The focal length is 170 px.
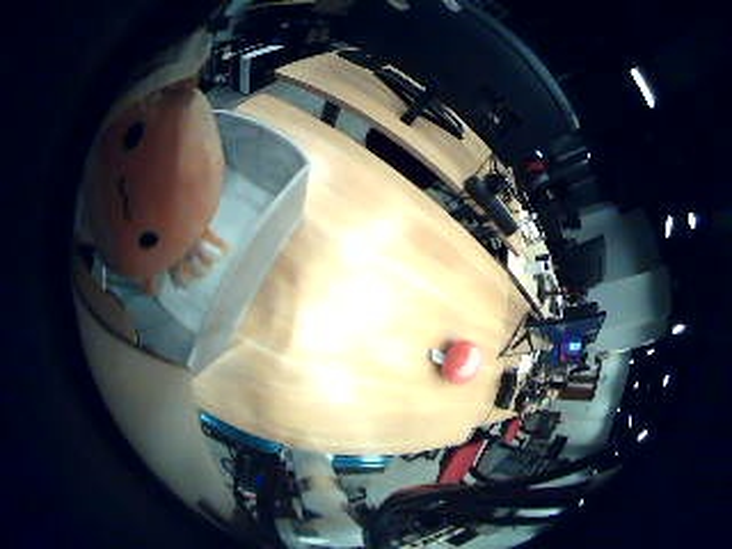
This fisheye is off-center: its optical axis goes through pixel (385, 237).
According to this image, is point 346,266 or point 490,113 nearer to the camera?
point 346,266

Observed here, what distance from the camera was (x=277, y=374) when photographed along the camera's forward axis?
24.9 cm

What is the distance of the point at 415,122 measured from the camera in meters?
0.511

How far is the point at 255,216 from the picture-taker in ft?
0.947

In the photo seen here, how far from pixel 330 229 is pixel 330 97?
40.5 centimetres

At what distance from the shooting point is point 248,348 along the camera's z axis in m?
0.237

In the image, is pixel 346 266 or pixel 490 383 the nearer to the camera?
pixel 346 266

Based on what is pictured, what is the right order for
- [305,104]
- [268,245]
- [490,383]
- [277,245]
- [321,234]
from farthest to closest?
[305,104] → [490,383] → [321,234] → [277,245] → [268,245]

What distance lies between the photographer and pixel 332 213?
1.226 feet

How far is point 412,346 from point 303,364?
25.6 cm

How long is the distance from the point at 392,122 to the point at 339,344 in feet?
2.005

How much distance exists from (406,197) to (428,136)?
0.271 meters

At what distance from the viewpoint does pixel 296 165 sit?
8.76 inches

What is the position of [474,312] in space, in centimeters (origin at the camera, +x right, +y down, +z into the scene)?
(31.4, 20.5, 51.8)

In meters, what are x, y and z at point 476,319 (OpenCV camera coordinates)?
(0.327, 0.231, 0.519)

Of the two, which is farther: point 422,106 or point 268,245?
point 422,106

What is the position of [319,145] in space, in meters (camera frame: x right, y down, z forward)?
(-0.165, -0.282, 0.397)

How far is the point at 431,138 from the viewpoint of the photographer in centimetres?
52.4

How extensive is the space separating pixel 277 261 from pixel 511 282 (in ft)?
3.342

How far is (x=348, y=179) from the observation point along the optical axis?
0.413m

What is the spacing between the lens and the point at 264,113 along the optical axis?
33.9cm

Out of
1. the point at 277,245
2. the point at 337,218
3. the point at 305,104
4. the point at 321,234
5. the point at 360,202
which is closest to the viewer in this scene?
the point at 277,245

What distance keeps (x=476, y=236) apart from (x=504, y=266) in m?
0.555
